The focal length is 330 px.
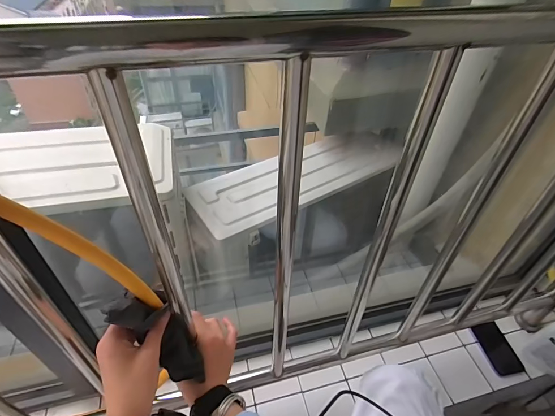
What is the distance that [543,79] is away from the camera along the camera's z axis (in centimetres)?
31.9

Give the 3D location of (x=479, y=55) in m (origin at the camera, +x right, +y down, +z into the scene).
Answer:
(0.527, -0.399, 0.869)

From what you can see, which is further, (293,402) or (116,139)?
(293,402)

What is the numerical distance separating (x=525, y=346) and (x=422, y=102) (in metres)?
0.840

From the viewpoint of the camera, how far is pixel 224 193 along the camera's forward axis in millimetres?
1044

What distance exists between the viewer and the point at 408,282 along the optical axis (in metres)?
0.928

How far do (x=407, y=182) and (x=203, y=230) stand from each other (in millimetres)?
696

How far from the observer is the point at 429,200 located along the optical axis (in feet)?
4.009

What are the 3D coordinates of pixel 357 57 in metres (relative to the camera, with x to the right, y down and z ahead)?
(0.274, -0.515, 1.137)

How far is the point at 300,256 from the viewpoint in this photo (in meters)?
0.809

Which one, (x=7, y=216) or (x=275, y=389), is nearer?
(x=7, y=216)

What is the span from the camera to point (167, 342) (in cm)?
40.3

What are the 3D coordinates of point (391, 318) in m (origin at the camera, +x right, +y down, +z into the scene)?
(0.276, 0.269, 0.807)

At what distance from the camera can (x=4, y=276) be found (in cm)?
30.5

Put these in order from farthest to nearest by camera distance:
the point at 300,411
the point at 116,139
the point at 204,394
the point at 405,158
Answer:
the point at 300,411, the point at 204,394, the point at 405,158, the point at 116,139

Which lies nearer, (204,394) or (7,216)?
(7,216)

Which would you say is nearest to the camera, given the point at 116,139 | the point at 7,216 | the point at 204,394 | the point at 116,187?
the point at 116,139

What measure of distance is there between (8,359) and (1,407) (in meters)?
0.379

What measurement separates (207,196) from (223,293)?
0.340 m

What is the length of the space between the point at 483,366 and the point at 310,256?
0.478m

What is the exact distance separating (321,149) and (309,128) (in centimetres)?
9.5

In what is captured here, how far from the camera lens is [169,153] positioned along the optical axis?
0.915 metres

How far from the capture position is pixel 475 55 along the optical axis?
0.875 meters
